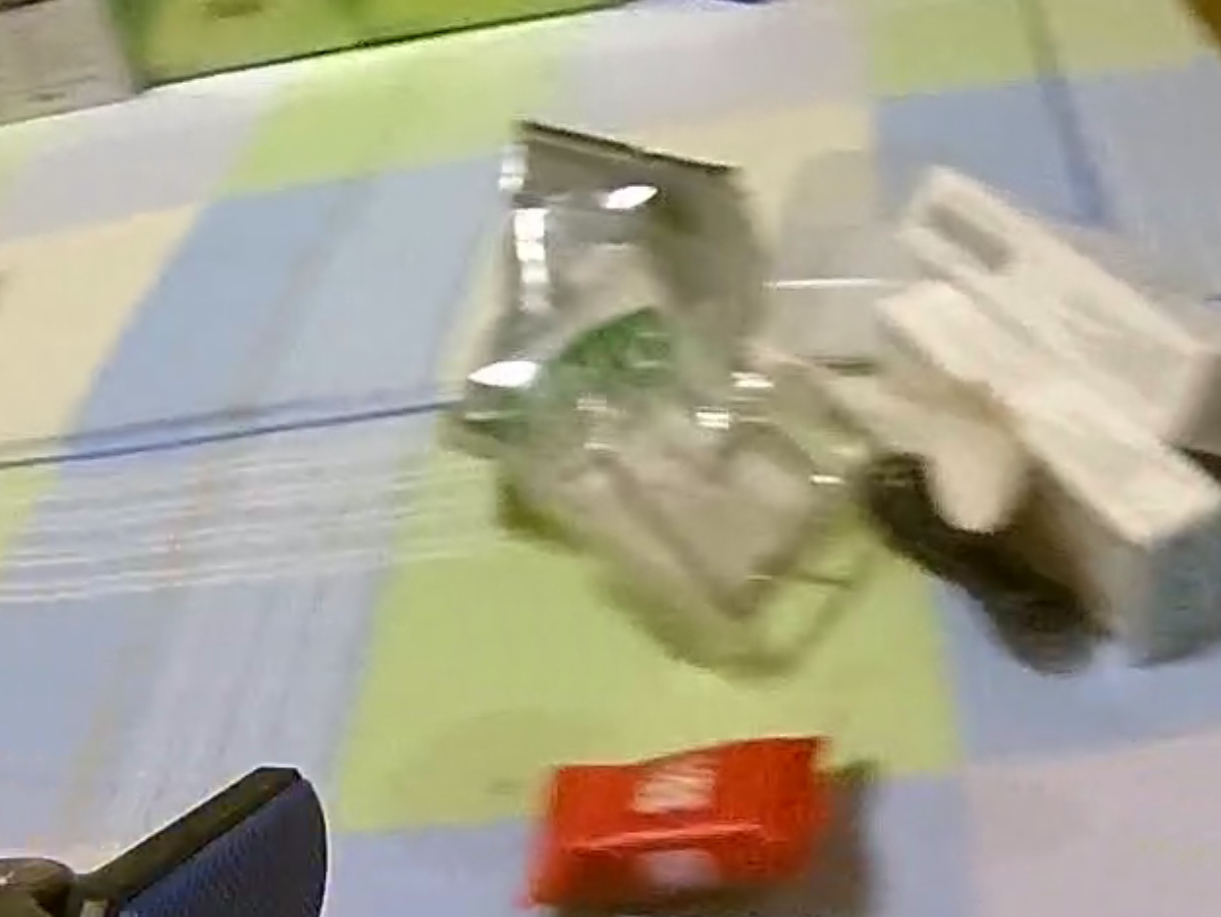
Q: The red packet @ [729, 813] is the target. Which way does the white box @ [1155, 354] have to move in the image to reach it, right or left?
[1] left
[2] right
A: [1] left
Q: If the robot picked up the red packet and carried it over to the white box @ [1155, 354], would it move up or down in the image?
[1] down
[2] up
A: [2] up
Q: Is the red packet too wide to fit between gripper fingers that open to 2.4 inches?
[1] No
[2] Yes
A: [1] No
